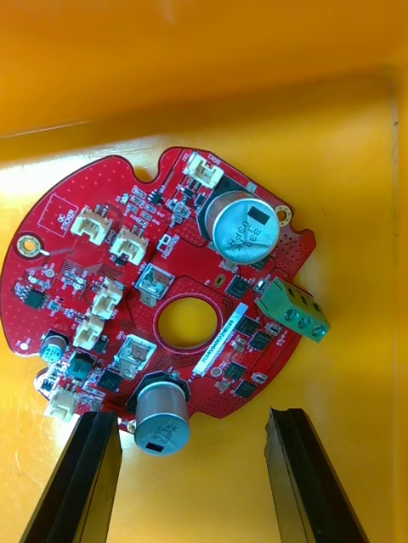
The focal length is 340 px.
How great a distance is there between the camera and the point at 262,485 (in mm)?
128

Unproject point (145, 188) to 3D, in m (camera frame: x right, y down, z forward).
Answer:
(-0.013, -0.019, 0.087)

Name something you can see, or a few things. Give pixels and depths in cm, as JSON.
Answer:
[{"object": "round red circuit board", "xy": [161, 280], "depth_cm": 8.9}]

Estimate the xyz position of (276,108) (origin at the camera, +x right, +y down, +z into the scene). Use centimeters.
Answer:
(2.3, -4.4, 9.3)

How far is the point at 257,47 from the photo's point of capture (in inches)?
3.39

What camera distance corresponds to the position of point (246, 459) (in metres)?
0.125

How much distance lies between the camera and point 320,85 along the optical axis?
9.2cm

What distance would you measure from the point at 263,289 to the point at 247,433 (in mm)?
58

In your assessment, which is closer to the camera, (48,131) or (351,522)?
(351,522)

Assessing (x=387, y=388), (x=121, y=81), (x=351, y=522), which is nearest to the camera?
(x=351, y=522)

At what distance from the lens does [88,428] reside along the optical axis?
92mm

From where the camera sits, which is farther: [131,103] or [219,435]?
[219,435]

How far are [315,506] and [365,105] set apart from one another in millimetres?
101

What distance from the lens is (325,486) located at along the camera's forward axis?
74 millimetres

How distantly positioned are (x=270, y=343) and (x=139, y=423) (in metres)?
0.048

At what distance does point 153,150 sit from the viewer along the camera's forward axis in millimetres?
96

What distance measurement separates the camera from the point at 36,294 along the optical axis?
0.301 feet
